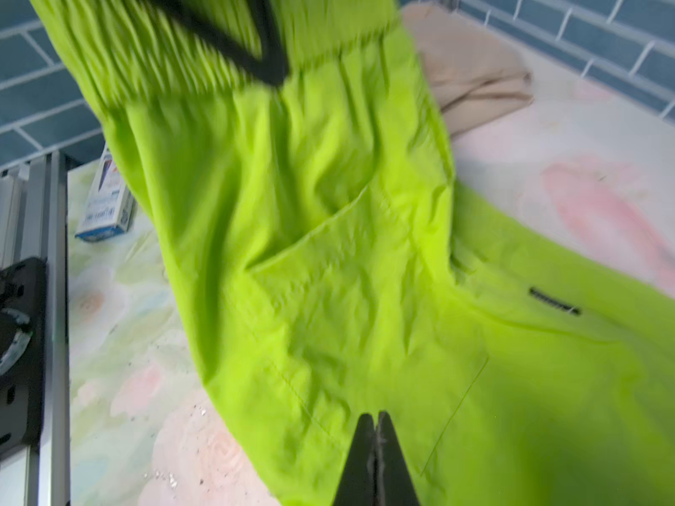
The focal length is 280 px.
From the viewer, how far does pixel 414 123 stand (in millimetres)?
222

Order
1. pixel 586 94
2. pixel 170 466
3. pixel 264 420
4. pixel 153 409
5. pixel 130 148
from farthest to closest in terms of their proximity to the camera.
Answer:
pixel 586 94 > pixel 153 409 > pixel 170 466 > pixel 264 420 > pixel 130 148

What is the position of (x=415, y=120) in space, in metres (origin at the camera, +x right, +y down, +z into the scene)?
(0.063, -0.097, 0.222)

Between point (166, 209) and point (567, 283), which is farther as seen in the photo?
point (567, 283)

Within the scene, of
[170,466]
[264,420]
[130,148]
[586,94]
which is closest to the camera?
[130,148]

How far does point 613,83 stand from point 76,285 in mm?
739

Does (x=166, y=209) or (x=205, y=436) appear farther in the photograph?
(x=205, y=436)

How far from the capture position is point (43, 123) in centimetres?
45.9

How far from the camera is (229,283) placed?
0.619 ft

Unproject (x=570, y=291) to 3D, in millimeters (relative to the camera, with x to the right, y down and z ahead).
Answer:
(210, 32, 233)

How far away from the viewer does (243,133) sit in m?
0.178

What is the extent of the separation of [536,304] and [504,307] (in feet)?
0.096

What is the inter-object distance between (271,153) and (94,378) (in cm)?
26.4

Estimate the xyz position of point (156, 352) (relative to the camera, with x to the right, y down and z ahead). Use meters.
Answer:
(-0.167, 0.087, 0.286)

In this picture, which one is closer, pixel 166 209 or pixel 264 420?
pixel 166 209

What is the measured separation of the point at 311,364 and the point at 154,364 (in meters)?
0.170

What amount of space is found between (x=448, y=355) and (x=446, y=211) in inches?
4.47

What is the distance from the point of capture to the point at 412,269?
0.250 meters

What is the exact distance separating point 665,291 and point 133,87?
0.405 meters

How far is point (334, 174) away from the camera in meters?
0.210

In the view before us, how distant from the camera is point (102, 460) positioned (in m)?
0.246

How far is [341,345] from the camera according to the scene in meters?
0.217

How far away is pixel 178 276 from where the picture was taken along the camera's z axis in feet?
0.560
